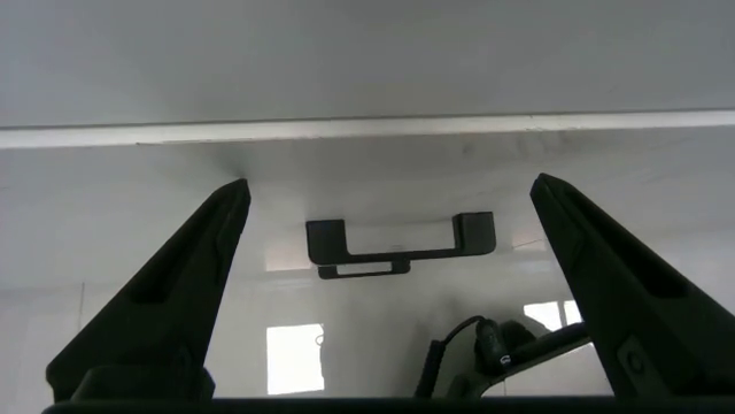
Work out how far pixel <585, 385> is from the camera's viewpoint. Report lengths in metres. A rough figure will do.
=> around 0.40 m
